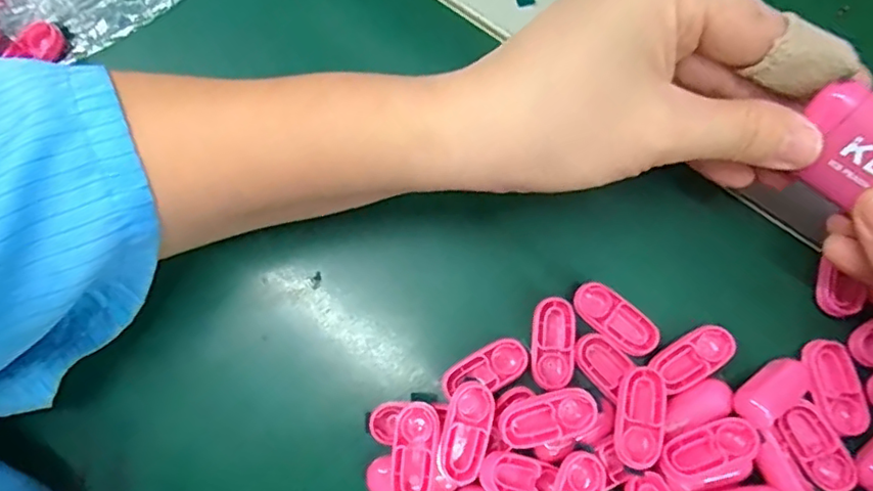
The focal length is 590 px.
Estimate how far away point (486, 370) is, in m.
0.218
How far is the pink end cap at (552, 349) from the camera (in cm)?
22.2
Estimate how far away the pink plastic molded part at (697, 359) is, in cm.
21.8
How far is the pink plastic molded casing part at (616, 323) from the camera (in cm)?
22.2
